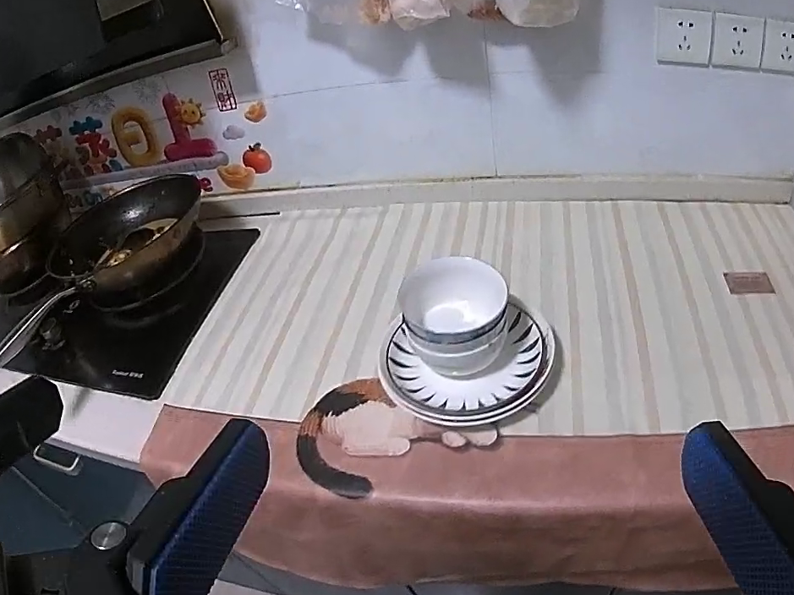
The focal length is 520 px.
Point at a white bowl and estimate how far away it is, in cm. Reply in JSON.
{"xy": [456, 300], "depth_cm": 59.9}
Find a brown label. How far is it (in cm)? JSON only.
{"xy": [741, 281], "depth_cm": 70.8}
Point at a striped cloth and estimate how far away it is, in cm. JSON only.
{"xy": [657, 342], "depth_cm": 63.7}
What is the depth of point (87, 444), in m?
0.565
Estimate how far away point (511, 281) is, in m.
0.753
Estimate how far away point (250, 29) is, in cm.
74.8
